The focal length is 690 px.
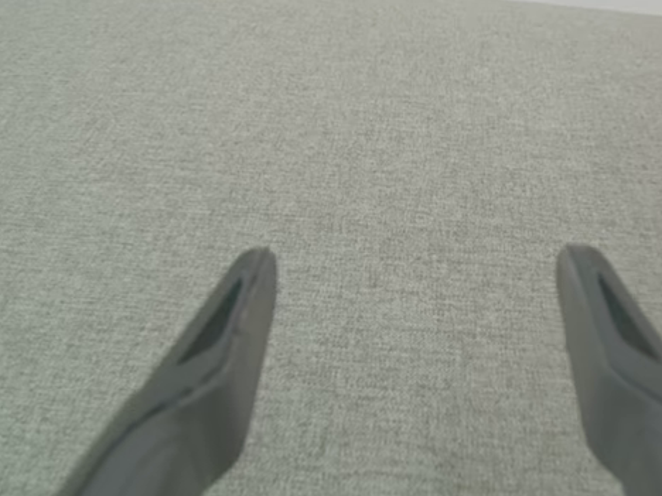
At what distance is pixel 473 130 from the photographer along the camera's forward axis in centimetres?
27.3

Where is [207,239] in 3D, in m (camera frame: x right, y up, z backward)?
(-0.039, 0.003, -0.229)

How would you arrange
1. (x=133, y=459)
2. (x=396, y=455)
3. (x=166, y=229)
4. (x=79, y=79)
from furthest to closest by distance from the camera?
(x=79, y=79)
(x=166, y=229)
(x=396, y=455)
(x=133, y=459)

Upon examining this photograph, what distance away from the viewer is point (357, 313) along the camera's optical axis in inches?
8.04

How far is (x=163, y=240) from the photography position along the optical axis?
23.0cm

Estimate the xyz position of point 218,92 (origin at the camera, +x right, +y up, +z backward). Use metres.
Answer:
(-0.047, 0.067, -0.300)

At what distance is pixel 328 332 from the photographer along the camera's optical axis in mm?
200

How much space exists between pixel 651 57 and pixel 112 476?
0.342 meters

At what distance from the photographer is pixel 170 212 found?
240 millimetres

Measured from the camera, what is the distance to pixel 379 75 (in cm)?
31.1

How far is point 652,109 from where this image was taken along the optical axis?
0.286 m

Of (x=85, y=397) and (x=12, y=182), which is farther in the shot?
(x=12, y=182)

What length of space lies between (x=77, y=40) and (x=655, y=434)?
341mm

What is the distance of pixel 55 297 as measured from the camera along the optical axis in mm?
214

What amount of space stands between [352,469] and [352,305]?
0.171 feet

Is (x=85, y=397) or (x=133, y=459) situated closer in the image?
(x=133, y=459)

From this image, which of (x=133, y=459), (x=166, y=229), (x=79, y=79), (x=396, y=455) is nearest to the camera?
(x=133, y=459)

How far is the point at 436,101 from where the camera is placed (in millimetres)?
291

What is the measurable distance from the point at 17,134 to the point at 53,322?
0.106 m

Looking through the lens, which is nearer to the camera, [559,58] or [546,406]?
[546,406]

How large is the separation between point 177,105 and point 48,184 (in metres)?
0.065

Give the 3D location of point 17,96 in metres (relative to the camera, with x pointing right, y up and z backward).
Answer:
(-0.131, 0.064, -0.302)

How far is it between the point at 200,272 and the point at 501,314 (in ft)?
0.308
